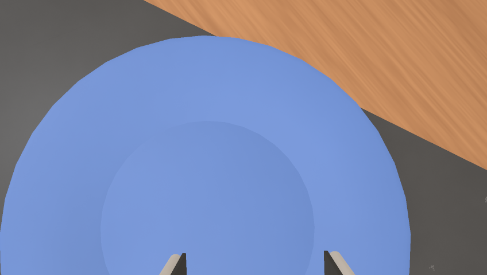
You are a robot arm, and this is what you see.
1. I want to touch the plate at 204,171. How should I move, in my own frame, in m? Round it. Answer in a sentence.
The gripper-frame move from the fingertips to the plate at 204,171 is 0.03 metres left, 0.04 metres up and 0.04 metres forward.
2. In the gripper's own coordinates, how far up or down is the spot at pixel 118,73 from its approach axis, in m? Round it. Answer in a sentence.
The TCP, moving up or down in the tool frame to center on the spot at pixel 118,73, needs to go 0.11 metres up.
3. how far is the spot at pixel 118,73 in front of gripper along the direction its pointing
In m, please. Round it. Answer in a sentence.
The remaining forward travel before the fingers are even with the spot at pixel 118,73 is 0.03 metres.
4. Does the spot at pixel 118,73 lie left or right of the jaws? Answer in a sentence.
With respect to the fingers, the spot at pixel 118,73 is located on the left.
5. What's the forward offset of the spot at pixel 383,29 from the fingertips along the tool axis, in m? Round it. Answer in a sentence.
Moving straight along its axis, the tool tip reaches the level of the spot at pixel 383,29 after 0.06 metres.
